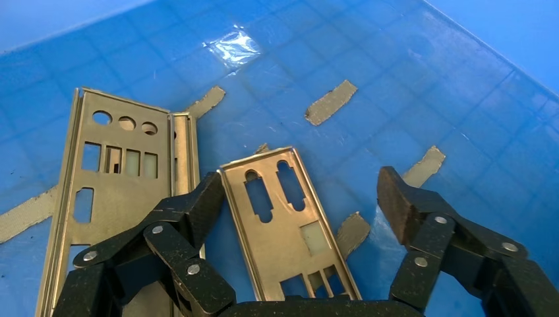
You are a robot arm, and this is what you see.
- Which is farther out, the spot at pixel (490, 207) or the spot at pixel (534, 93)?
- The spot at pixel (534, 93).
- Say the depth of the spot at pixel (98, 298). Roughly is fine.
- 0.08 m.
- How far does the camera sit from the spot at pixel (395, 28)? Roughly is fine.
- 0.25 m.
- Camera distance of the spot at pixel (155, 260)? Roughly is fine.
- 0.10 m.
- The spot at pixel (385, 234) closer than 0.09 m to the lens?
- No.
- The spot at pixel (425, 78) — depth? Roughly is fine.
- 0.23 m.
